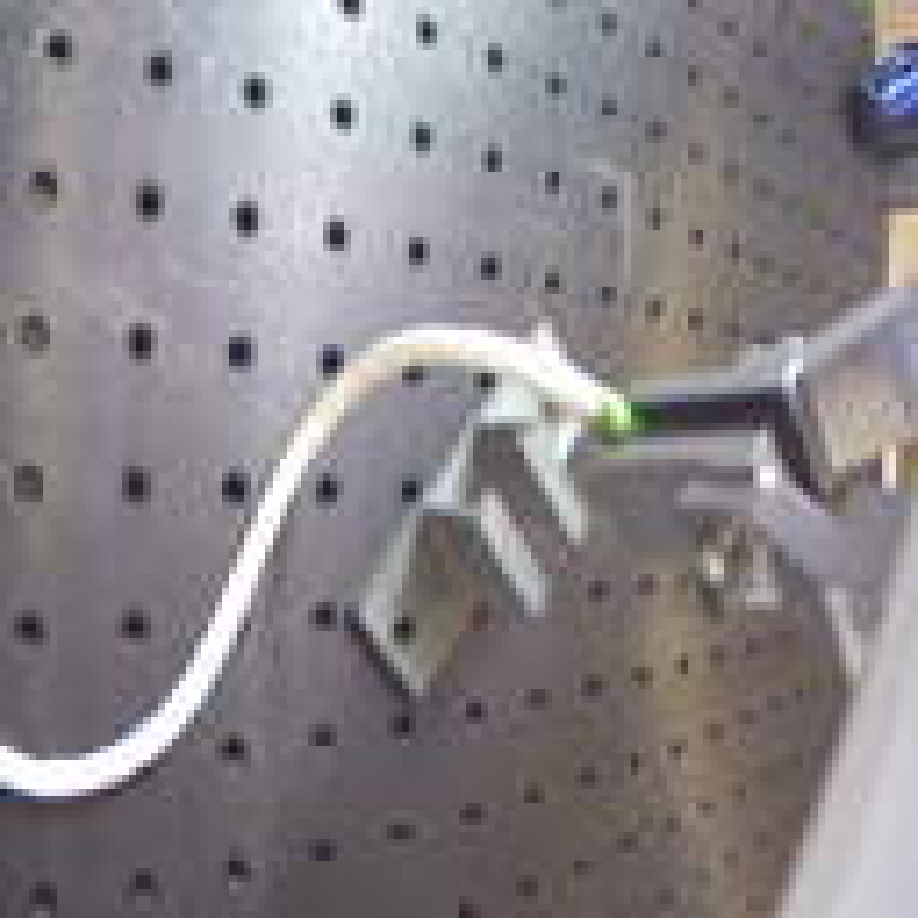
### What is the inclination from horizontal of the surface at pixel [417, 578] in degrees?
~2 degrees

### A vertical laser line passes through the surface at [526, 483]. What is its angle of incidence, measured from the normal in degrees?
~88 degrees

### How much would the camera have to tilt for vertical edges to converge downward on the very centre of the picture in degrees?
~36 degrees

